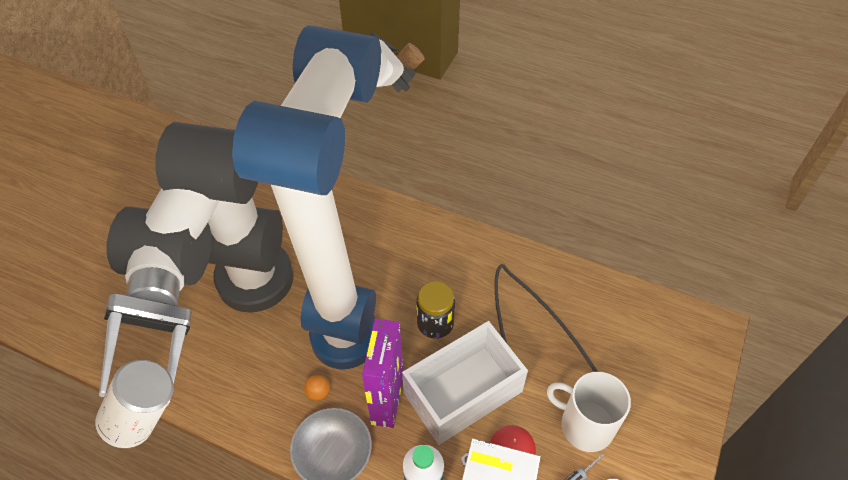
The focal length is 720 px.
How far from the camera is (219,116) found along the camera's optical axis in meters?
2.65

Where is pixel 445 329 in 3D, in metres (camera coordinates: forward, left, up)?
(1.244, -0.037, -0.154)

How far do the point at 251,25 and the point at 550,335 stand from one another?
7.135 ft

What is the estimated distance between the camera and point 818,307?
2.17m

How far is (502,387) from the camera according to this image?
3.713 feet

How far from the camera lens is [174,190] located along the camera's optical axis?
1.04m

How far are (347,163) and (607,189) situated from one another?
0.89 m

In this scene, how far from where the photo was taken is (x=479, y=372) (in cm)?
122.8

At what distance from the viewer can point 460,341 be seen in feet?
3.85

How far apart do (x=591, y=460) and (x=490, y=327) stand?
0.857 feet

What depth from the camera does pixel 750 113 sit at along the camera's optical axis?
263.4 centimetres

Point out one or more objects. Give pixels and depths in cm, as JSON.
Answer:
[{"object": "bin", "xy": [463, 382], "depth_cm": 121.8}]

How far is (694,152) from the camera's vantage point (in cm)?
252.7

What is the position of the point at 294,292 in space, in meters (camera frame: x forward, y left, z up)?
(1.326, 0.238, -0.096)

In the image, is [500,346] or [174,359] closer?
[174,359]

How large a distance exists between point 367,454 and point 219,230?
0.42 meters

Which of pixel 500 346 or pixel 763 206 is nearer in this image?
pixel 500 346

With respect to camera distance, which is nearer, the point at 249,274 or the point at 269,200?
the point at 249,274
